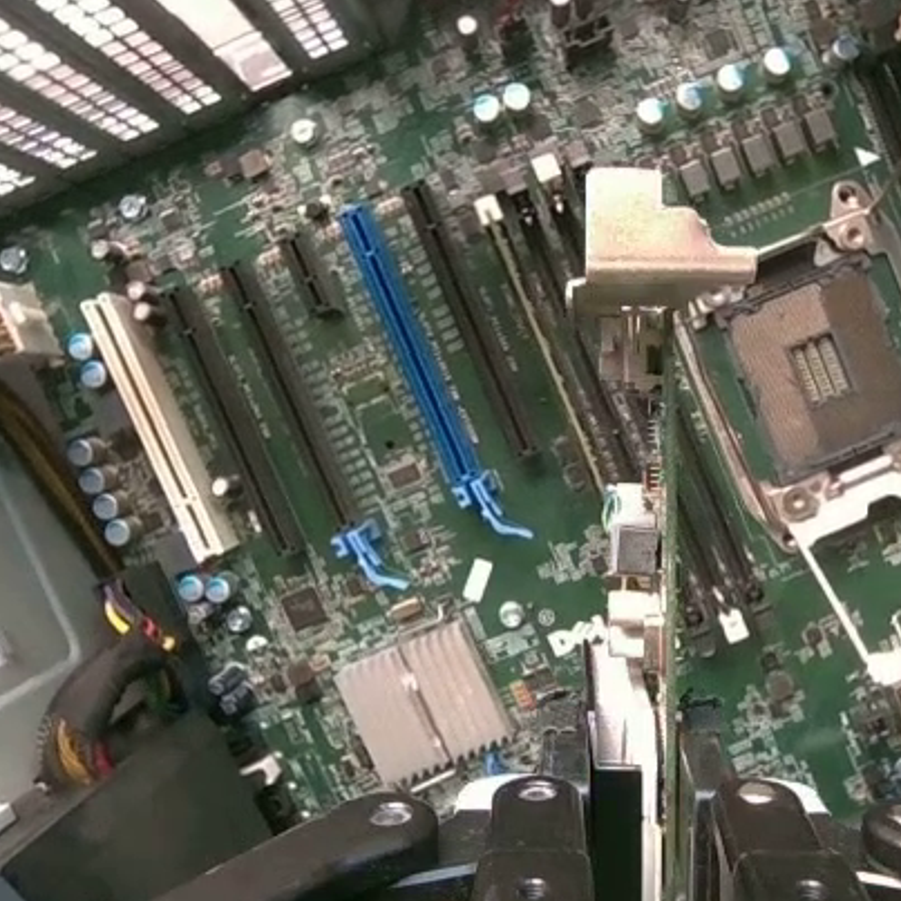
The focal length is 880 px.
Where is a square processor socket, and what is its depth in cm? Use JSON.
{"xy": [821, 370], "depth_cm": 27.8}
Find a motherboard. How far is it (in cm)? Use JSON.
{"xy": [345, 410], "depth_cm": 27.9}
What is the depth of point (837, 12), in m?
0.270
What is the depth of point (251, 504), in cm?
27.2
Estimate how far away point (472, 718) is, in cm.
27.7
